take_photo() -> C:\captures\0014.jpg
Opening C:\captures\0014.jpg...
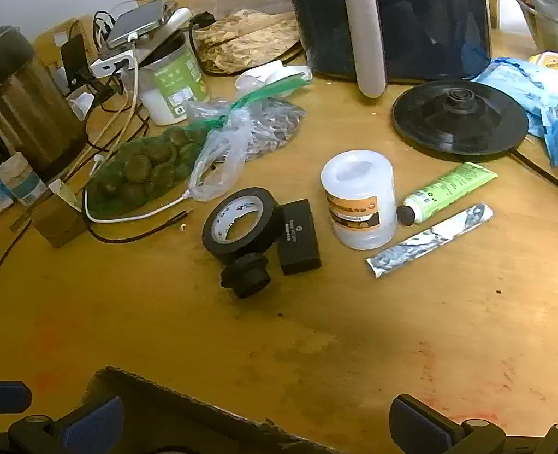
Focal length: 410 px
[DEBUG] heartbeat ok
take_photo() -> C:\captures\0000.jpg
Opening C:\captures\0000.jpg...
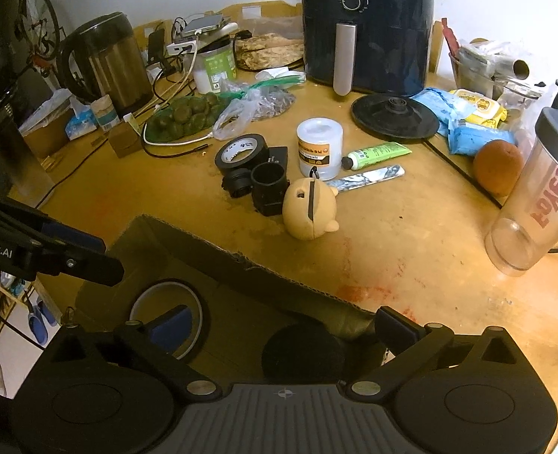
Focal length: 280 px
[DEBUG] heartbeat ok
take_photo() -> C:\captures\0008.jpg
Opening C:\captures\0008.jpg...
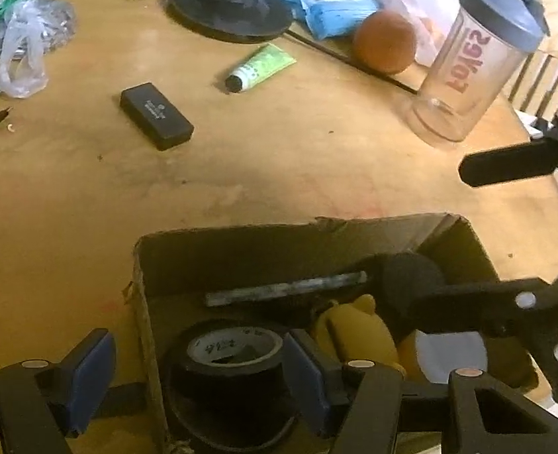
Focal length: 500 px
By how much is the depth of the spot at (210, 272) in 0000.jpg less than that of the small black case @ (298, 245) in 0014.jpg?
7.4 cm
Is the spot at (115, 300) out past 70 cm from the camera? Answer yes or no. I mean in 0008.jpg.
no
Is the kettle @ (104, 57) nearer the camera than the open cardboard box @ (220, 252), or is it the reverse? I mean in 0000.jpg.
the open cardboard box
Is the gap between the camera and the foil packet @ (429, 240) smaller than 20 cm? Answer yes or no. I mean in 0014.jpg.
no
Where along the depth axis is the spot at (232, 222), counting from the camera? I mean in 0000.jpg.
32.6 cm
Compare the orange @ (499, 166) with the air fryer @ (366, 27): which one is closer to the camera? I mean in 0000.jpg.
the orange
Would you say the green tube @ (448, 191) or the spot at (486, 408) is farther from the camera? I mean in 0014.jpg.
the green tube @ (448, 191)
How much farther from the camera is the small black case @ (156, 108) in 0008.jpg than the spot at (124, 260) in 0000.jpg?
16.8 cm
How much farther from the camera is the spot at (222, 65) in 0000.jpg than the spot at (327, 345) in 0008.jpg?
22.5 cm
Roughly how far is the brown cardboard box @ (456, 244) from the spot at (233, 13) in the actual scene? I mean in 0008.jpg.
36.6 cm
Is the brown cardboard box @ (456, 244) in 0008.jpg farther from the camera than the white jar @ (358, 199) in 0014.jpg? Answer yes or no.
yes
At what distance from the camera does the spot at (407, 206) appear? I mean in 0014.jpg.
32.4 cm
